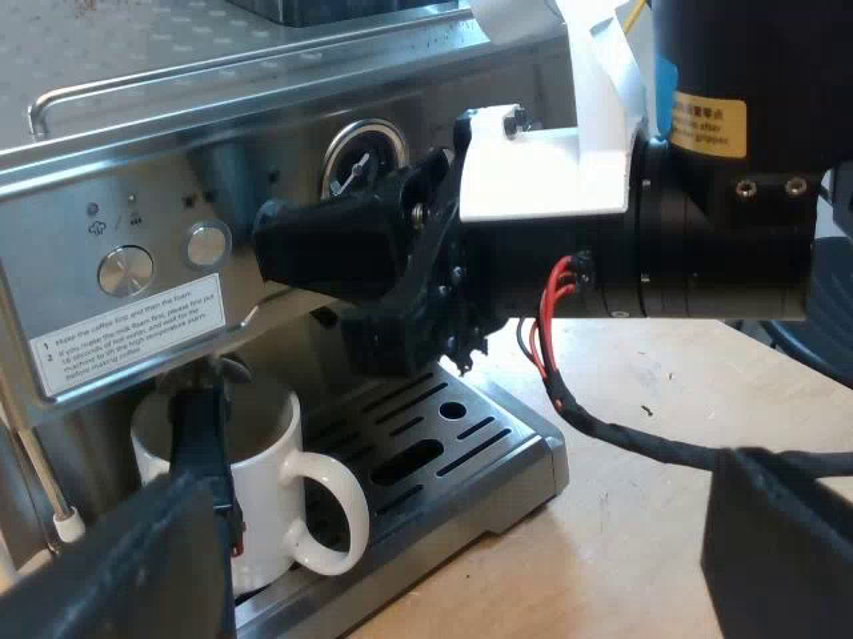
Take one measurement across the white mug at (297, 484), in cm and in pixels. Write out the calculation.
True size ≈ 9.1 cm
Opposite edges: (293, 393), (301, 563)
Apparent size = √((301 − 293)² + (563 − 393)²) = 170 px
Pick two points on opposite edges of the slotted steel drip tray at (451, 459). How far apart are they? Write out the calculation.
True size ≈ 12.7 cm
Opposite edges: (322, 412), (425, 574)
Apparent size = √((425 − 322)² + (574 − 412)²) = 192 px
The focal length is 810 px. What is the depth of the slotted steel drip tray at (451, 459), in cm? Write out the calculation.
Depth = focal length × true size ÷ apparent size = 810 × 12.7 ÷ 192 = 53.6 cm
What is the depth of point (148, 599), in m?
0.093
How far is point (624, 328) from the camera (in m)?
0.743
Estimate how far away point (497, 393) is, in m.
0.572
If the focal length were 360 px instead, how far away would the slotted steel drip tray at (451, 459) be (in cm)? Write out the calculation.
Depth = focal length × true size ÷ apparent size = 360 × 12.7 ÷ 192 = 23.8 cm
